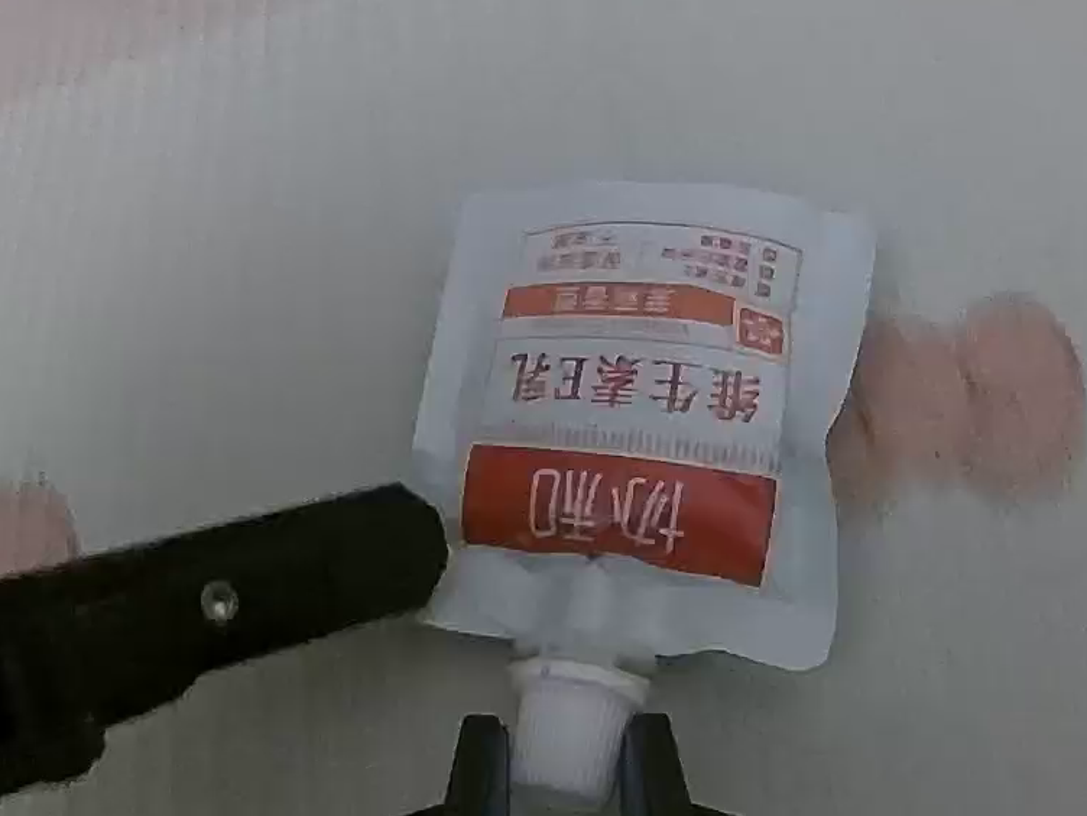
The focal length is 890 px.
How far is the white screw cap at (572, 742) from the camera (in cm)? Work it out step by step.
Real size ≈ 1.8 cm
Edges: (564, 802), (583, 663)
Size in the image = √((583 − 564)² + (802 − 663)²) = 140 px
Depth = focal length × real size / size in the image = 890 × 1.8 / 140 = 11.4 cm
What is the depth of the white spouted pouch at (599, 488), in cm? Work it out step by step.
Real size ≈ 5.8 cm
Edges: (409, 468), (833, 513)
Size in the image = √((833 − 409)² + (513 − 468)²) = 426 px
Depth = focal length × real size / size in the image = 890 × 5.8 / 426 = 12.1 cm
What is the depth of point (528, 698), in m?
0.113
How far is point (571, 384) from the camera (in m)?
0.118
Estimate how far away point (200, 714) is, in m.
0.136
